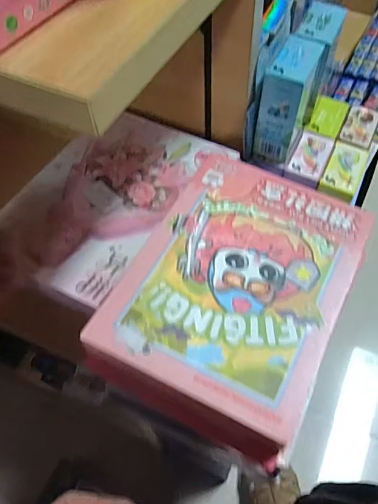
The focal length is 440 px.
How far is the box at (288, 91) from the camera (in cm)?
52.4
